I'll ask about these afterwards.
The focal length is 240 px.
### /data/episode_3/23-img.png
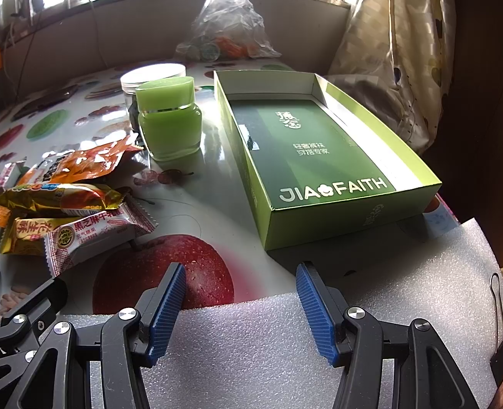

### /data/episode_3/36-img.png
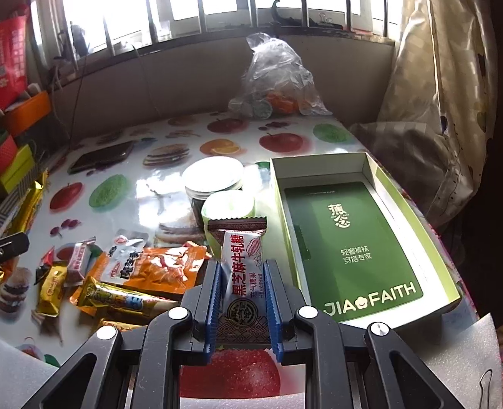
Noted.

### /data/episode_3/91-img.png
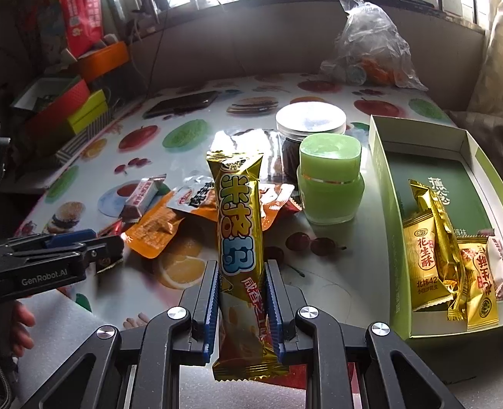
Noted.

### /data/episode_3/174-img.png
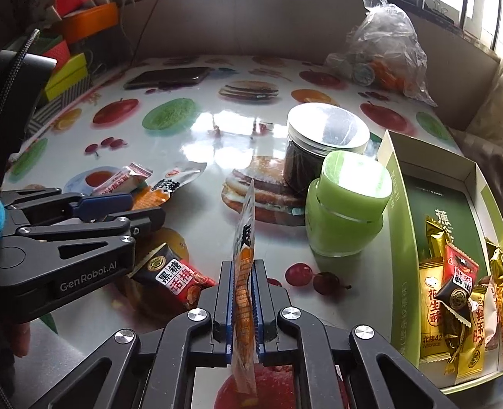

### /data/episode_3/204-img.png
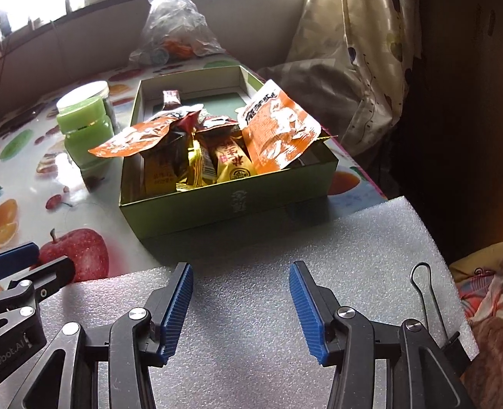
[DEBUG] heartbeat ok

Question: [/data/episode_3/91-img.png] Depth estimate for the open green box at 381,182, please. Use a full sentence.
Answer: The camera sees the open green box at 381,182 at a depth of 20.0 centimeters.

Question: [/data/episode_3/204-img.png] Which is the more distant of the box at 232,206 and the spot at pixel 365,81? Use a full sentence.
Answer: Given the box at 232,206 and the spot at pixel 365,81, the farther one from the lens is the spot at pixel 365,81.

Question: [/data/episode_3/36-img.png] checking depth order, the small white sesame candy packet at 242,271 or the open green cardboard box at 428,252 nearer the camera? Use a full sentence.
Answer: Out of the small white sesame candy packet at 242,271 and the open green cardboard box at 428,252, closest to the camera is the small white sesame candy packet.

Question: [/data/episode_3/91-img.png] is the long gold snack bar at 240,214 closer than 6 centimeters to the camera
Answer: no

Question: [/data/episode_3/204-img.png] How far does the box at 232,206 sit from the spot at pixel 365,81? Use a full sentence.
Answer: The direct distance between the spot at pixel 365,81 and the box at 232,206 works out to 53.5 centimeters.

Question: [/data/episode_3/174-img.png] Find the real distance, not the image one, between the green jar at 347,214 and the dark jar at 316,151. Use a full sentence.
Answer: Between the green jar at 347,214 and the dark jar at 316,151, the distance is 5.7 centimeters.

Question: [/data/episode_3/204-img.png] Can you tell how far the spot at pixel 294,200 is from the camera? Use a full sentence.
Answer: The image puts the spot at pixel 294,200 at a depth of 17.3 centimeters.

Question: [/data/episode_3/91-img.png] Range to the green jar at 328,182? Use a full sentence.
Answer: The camera sees the green jar at 328,182 at a depth of 16.3 centimeters.

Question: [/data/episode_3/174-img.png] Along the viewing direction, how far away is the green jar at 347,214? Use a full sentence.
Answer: From the lens, the green jar at 347,214 is about 13.2 centimeters away.

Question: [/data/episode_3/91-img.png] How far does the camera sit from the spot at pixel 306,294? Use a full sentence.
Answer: Looking through the camera, the spot at pixel 306,294 is about 15.6 centimeters away.

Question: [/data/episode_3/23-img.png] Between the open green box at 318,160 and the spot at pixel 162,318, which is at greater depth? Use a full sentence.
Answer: Of the pair the open green box at 318,160 and the spot at pixel 162,318, the one farther out is the open green box at 318,160.

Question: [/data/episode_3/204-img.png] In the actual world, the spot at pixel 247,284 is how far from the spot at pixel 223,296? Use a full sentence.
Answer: The segment joining the spot at pixel 247,284 and the spot at pixel 223,296 has a length of 1.5 centimeters.

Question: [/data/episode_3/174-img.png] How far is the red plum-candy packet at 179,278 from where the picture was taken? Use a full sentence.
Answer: The distance from the camera to the red plum-candy packet at 179,278 is 14.3 centimeters.

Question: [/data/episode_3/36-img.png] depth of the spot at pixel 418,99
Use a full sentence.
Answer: The estimated depth of the spot at pixel 418,99 from the camera is 53.3 centimeters.

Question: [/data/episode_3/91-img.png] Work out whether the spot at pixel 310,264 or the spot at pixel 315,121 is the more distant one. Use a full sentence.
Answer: Ranking the spot at pixel 310,264 and the spot at pixel 315,121 by depth, the farther comes out as the spot at pixel 315,121.

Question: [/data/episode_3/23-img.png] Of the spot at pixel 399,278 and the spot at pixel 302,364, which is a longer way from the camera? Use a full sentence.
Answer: Between the spot at pixel 399,278 and the spot at pixel 302,364, the one lying at greater depth is the spot at pixel 399,278.

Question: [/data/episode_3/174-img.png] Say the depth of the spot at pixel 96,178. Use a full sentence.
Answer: The distance from the camera to the spot at pixel 96,178 is 22.3 centimeters.

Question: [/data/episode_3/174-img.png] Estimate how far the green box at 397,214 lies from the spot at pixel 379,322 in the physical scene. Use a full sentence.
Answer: Between the spot at pixel 379,322 and the green box at 397,214, the distance is 8.7 centimeters.

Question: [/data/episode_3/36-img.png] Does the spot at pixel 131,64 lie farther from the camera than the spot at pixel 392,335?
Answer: yes

